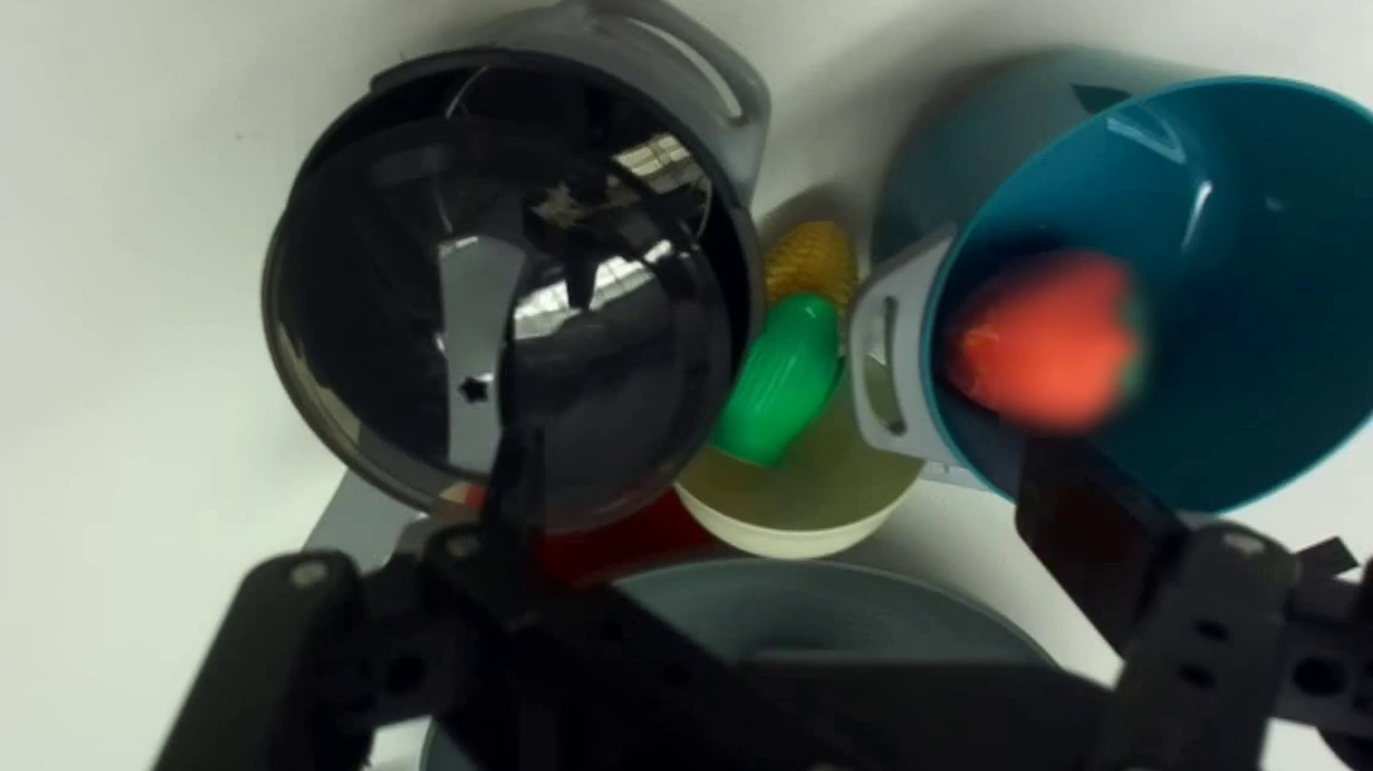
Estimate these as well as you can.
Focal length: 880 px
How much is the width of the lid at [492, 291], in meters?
0.107 m
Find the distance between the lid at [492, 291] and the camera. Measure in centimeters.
18.7 cm
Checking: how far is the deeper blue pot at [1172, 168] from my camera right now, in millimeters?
262 mm
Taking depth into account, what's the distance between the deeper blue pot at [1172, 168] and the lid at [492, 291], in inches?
8.3 in
